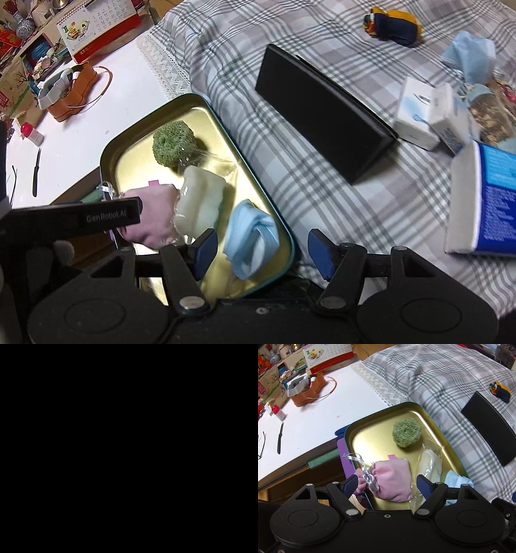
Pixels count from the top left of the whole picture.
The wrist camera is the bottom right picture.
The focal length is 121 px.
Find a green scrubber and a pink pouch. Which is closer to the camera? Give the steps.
Green scrubber: at (406, 434), depth: about 23.1 cm
Pink pouch: at (393, 480), depth: about 19.3 cm
Comparison: 19.3 < 23.1
Closer: pink pouch
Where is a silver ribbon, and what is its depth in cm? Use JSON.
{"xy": [367, 477], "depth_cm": 18.8}
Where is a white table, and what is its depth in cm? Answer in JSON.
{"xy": [314, 416], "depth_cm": 34.8}
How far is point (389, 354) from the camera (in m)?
0.370
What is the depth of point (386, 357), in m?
0.366
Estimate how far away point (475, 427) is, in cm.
20.2
